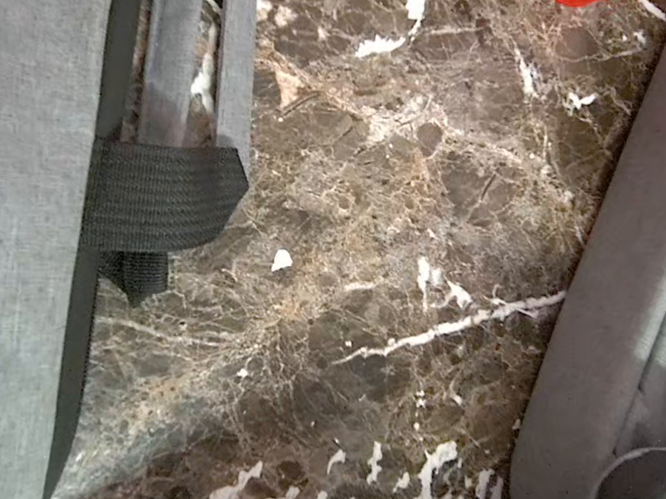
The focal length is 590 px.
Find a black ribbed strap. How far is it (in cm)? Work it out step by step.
Location: (166, 195)
Endpoints: (161, 251), (167, 147)
Span in pixels = sqrt((167 - 161)**2 + (251 - 147)**2) = 104 px
Physical span ~ 3.5 cm
Depth = focal length * physical span / span in pixels = 590 * 3.5 / 104 = 19.9 cm
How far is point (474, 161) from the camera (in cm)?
32.6
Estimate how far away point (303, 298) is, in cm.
28.2
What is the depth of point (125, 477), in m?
0.249
